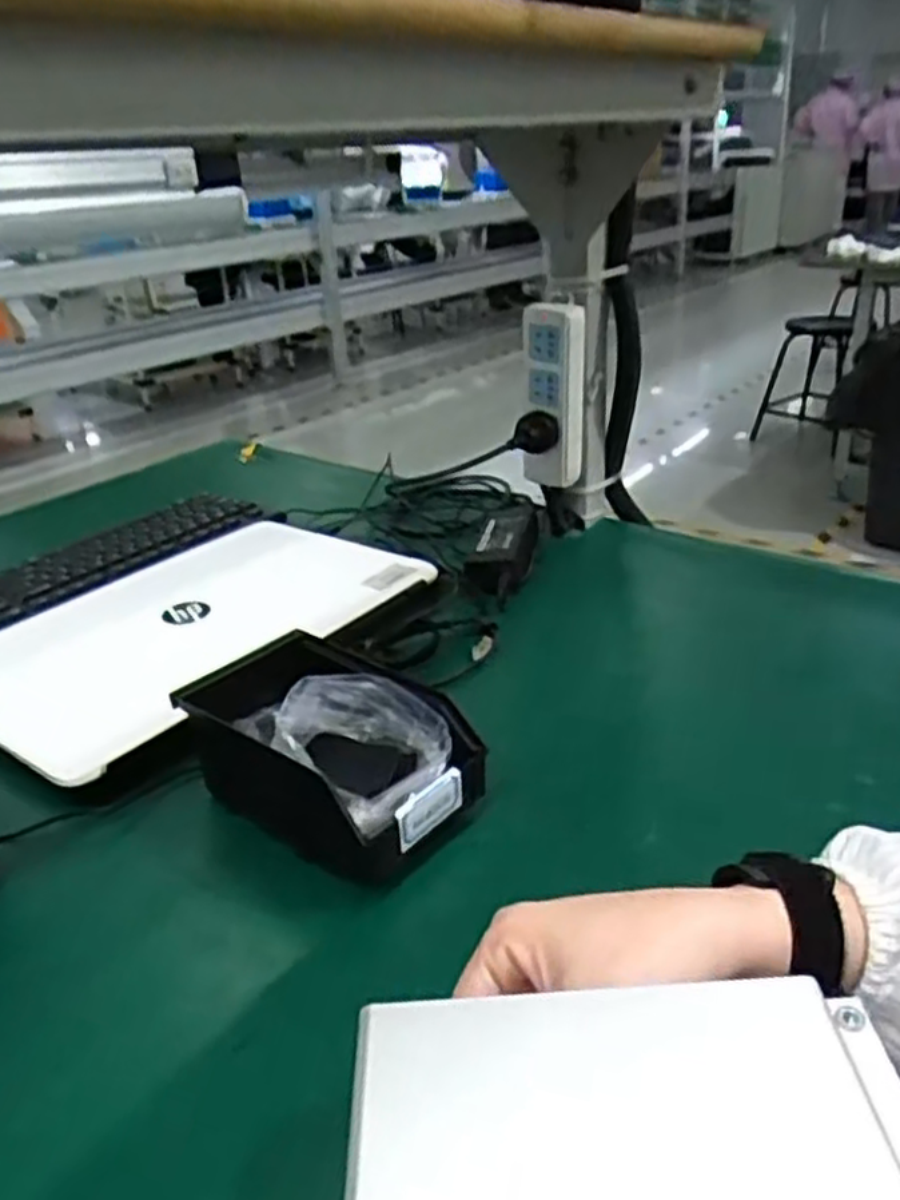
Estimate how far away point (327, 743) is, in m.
0.53
